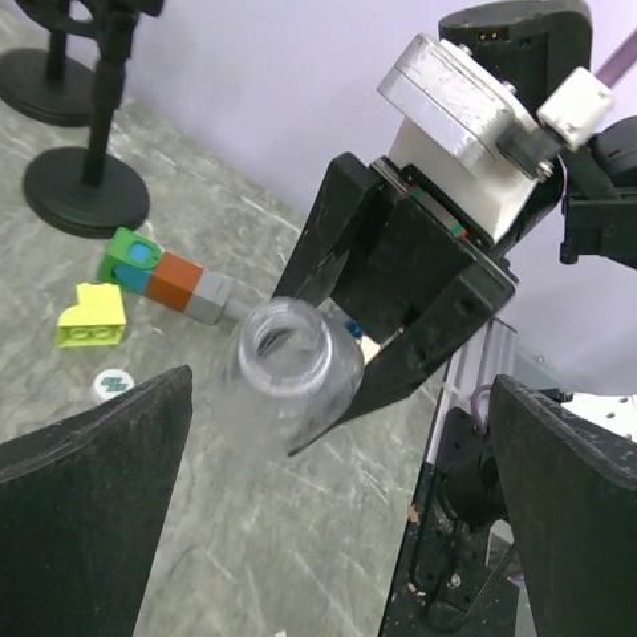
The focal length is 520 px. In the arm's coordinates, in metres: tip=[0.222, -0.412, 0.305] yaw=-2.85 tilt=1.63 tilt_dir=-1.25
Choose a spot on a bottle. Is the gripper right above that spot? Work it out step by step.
Bottle: pixel (292, 365)
Going straight down, the gripper lands at: (143, 613)
Gap right in the image ≈ -0.008 m (measured parallel to the ground, though from here the point appears right of the landing spot)
Gap up in the image ≈ 0.018 m
Image right, in the arm's axes = (cos(yaw), sin(yaw)) = (cos(-2.85), sin(-2.85)) = (-0.958, -0.287)
Image up, in the arm's axes = (-sin(yaw), cos(yaw)) = (0.287, -0.958)
Move = gap right × image right + gap up × image up = -0.008 × (-0.958, -0.287) + 0.018 × (0.287, -0.958) = (0.013, -0.015) m
Goal = tip + move = (0.222, -0.412) + (0.013, -0.015) = (0.235, -0.427) m
Length of the move = √(0.013² + (-0.015)²) = 0.01985 m
Lined up (within 0.02 m)? 0.01985 < 0.02, so yes
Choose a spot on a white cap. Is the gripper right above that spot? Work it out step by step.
White cap: pixel (113, 381)
Going straight down, the gripper lands at: (143, 613)
Gap right in the image ≈ -0.070 m
Gap up in the image ≈ 0.148 m
Image right, in the arm's axes = (cos(yaw), sin(yaw)) = (cos(-2.85), sin(-2.85)) = (-0.958, -0.287)
Image up, in the arm's axes = (-sin(yaw), cos(yaw)) = (0.287, -0.958)
Move = gap right × image right + gap up × image up = -0.070 × (-0.958, -0.287) + 0.148 × (0.287, -0.958) = (0.110, -0.122) m
Goal = tip + move = (0.222, -0.412) + (0.110, -0.122) = (0.332, -0.534) m
Length of the move = √(0.110² + (-0.122)²) = 0.164 m
Lined up (within 0.02 m)? 0.164 ≥ 0.02, so no
